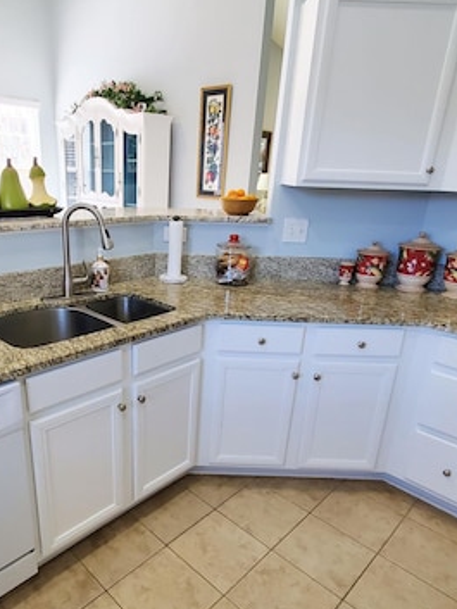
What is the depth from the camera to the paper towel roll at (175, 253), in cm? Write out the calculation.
Opposite edges: (174, 215), (174, 284)
Physical size across the line of sight ≈ 33.4 cm
Size in pixels = 284 − 215 = 69 px
Focal length ≈ 430 px
Distance from the camera = focal length × physical size / size in pixels = 430 × 33.4 / 69 = 208.1 cm
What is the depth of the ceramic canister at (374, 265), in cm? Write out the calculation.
Opposite edges: (373, 242), (373, 288)
Physical size across the line of sight ≈ 23.4 cm
Size in pixels = 288 − 242 = 46 px
Distance from the camera = focal length × physical size / size in pixels = 430 × 23.4 / 46 = 218.7 cm
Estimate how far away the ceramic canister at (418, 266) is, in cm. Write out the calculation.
Opposite edges: (420, 232), (420, 291)
Physical size across the line of sight ≈ 28.9 cm
Size in pixels = 291 − 232 = 59 px
Distance from the camera = focal length × physical size / size in pixels = 430 × 28.9 / 59 = 210.6 cm
